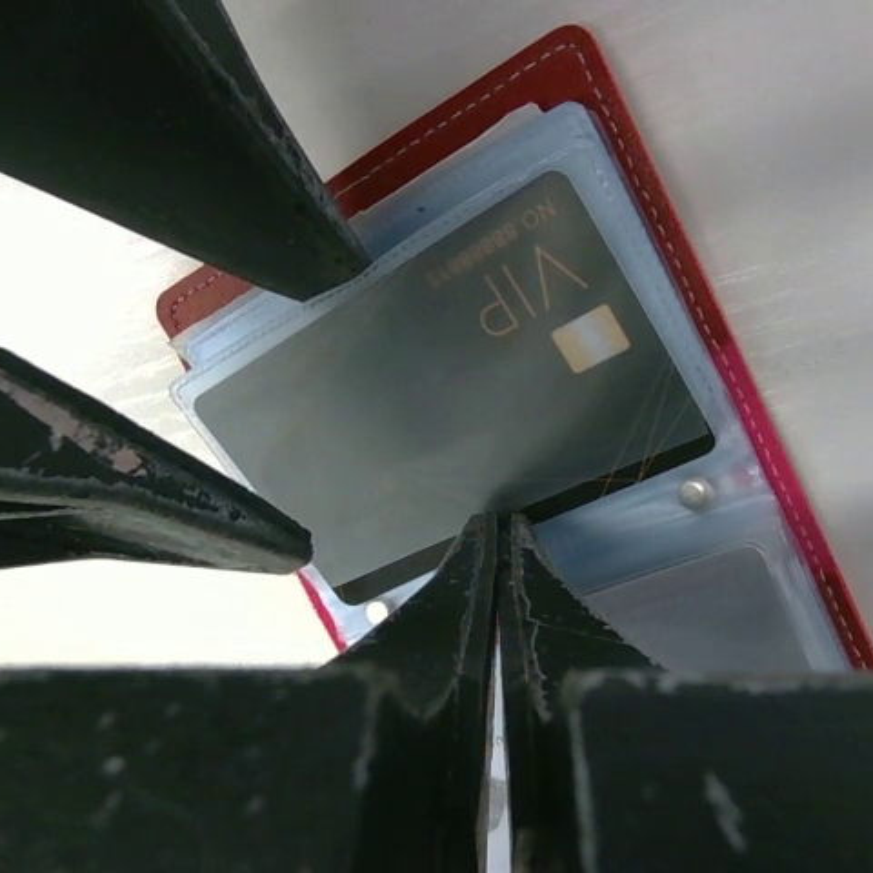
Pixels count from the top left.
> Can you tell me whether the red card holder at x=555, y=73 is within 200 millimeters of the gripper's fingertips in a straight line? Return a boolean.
true
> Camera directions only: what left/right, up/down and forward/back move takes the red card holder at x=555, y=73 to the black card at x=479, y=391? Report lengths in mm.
left 13 millimeters, down 52 millimeters and forward 12 millimeters
